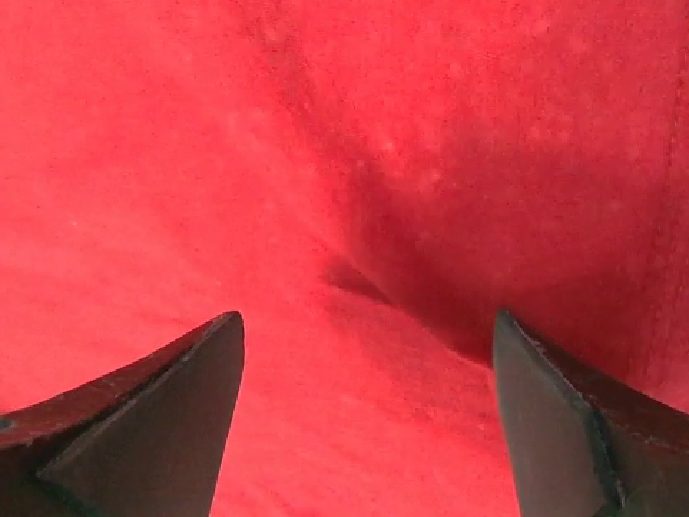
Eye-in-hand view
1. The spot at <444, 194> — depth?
About 13.3 centimetres.
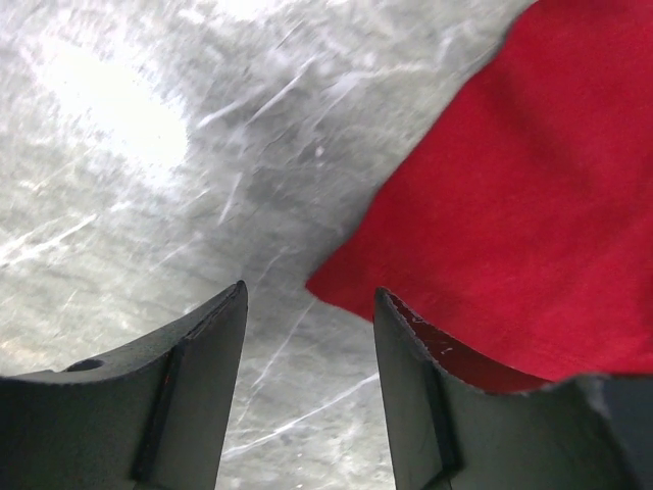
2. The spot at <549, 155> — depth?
About 14.3 centimetres.
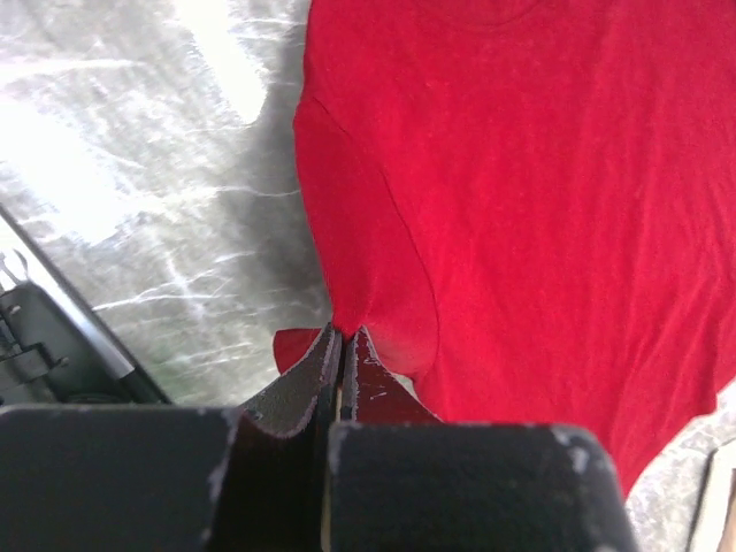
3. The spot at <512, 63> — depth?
About 30.8 centimetres.
